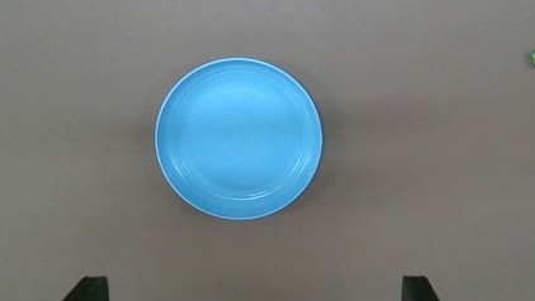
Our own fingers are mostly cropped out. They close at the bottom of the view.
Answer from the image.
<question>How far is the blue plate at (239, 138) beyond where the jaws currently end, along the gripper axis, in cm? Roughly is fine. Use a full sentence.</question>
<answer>For the fingertips to be even with the blue plate at (239, 138), the arm must advance 44 cm.</answer>
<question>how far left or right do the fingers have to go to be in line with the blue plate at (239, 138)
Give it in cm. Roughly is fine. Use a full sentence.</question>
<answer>Lining my fingers up with the blue plate at (239, 138) takes a sideways move of 5 cm to the left.</answer>
